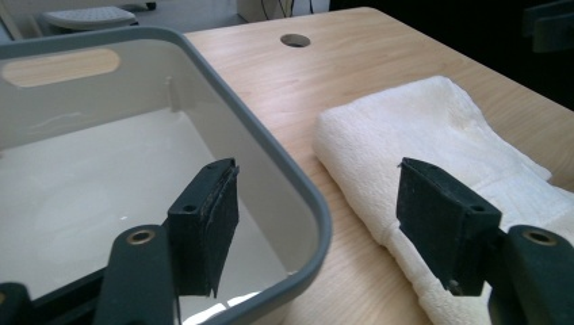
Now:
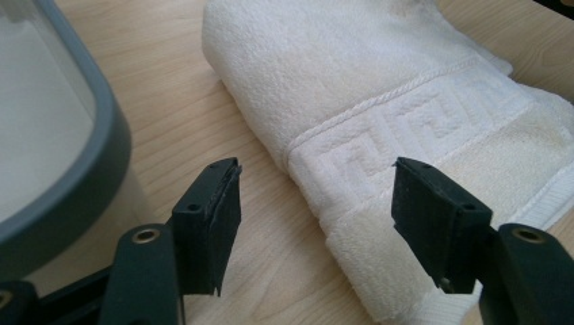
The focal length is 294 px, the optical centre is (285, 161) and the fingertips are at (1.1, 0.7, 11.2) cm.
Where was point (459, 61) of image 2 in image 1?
[509, 169]
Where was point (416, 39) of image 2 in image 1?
[474, 150]
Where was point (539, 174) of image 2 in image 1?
out of view
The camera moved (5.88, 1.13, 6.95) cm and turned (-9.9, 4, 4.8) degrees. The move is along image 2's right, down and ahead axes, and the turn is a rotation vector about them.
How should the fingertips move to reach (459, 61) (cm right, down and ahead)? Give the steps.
Match in image 1: (509, 169)
Lens distortion: small
Corrected for the turn = (509, 169) rotated by (9.9, -4, -4.8) degrees = (479, 101)
Shift in y = 101 - 61 = 40 px
Pixels from centre = 101 - 161 = -60 px
Depth = (focal length · move down - pixels from centre · move ahead) / shift = (294 · 1.13 - (-60) · 6.95) / 40 = (332.22 - (-417)) / 40 = 749.22 / 40 = 18.7 cm
Right of the camera = (x - centre x) · depth / focal length = (459 - 285) · 18.7 / 294 = 11.1 cm
Down from the camera = (y - centre y) · depth / focal length = (61 - 161) · 18.7 / 294 = -6.4 cm
From the fingertips = (right, down, depth) - fingertips = (11.1, -6.4, 18.7) - (1.1, 0.7, 11.2) = (10.0, -7.1, 7.5) cm
Would closing now pinch that exact spot? no
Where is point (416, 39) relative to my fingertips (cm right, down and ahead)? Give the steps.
Match in image 1: (474, 150)
Lens distortion: small
Corrected for the turn = (474, 150) rotated by (9.9, -4, -4.8) degrees = (447, 85)
Shift in y = 85 - 39 = 46 px
Pixels from centre = 85 - 161 = -76 px
Depth = (focal length · move down - pixels from centre · move ahead) / shift = (294 · 1.13 - (-76) · 6.95) / 46 = (332.22 - (-528.2)) / 46 = 860.42 / 46 = 18.7 cm
Right of the camera = (x - centre x) · depth / focal length = (416 - 285) · 18.7 / 294 = 8.3 cm
Down from the camera = (y - centre y) · depth / focal length = (39 - 161) · 18.7 / 294 = -7.8 cm
From the fingertips = (right, down, depth) - fingertips = (8.3, -7.8, 18.7) - (1.1, 0.7, 11.2) = (7.2, -8.5, 7.5) cm
Would closing now pinch that exact spot? no
